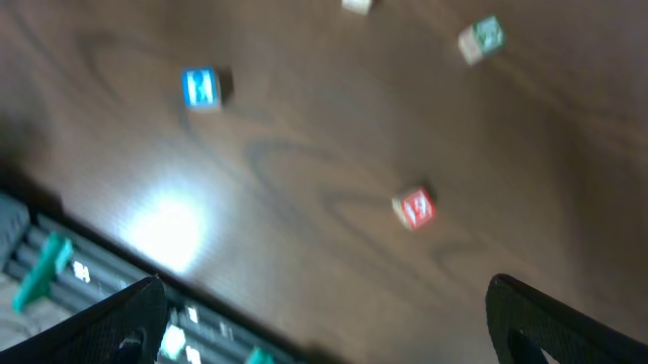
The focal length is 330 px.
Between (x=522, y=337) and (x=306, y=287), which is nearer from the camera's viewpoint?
(x=522, y=337)

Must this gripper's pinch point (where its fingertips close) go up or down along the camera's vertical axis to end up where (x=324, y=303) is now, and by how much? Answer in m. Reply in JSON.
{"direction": "down", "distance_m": 0.104}

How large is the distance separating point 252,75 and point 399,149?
0.591 ft

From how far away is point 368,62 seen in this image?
14.29 inches

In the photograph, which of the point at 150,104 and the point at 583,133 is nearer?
the point at 150,104

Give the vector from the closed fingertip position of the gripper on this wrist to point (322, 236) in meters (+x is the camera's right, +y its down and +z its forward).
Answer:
(0.002, 0.027, 0.271)

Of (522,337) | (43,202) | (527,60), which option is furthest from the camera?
(527,60)

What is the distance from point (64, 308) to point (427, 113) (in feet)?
1.44

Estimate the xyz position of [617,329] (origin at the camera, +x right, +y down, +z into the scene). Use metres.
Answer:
(0.356, 0.179, 0.392)

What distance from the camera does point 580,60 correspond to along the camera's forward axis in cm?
38.0

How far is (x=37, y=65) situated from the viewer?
33.8cm

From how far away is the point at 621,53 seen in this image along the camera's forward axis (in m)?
0.38

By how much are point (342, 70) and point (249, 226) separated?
0.657ft

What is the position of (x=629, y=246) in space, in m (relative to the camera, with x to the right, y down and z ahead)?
(0.369, 0.079, 0.390)

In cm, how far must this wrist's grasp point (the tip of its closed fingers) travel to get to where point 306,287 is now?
28.4

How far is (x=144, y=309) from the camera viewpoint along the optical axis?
86mm

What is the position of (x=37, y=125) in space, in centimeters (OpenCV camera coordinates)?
(-29.5, -5.7, 34.0)

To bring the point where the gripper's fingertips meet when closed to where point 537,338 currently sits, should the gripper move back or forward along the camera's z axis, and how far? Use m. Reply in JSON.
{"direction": "back", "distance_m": 0.026}

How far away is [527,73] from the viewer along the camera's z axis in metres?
0.38

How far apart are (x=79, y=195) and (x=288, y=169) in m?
0.22

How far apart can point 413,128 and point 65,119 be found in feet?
1.23

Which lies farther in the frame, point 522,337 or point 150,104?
point 150,104

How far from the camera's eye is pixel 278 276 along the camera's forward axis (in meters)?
0.36

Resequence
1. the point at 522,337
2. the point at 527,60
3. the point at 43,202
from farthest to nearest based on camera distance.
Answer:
the point at 527,60 > the point at 43,202 > the point at 522,337

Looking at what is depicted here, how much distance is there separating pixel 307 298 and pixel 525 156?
30.0 centimetres

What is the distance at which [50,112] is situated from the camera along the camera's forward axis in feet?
1.12

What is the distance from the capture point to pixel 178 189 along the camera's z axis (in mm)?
352
